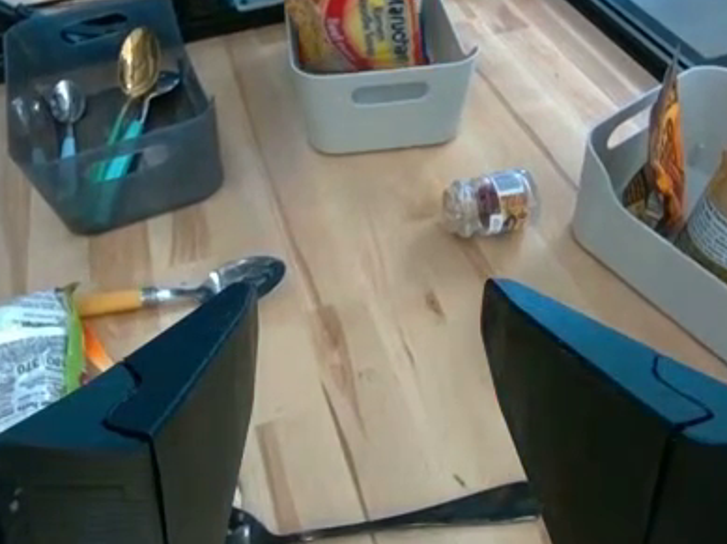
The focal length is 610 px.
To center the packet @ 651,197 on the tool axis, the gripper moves 7.6 in right and 2.7 in down.
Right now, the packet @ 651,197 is 13.2 in from the gripper tips.
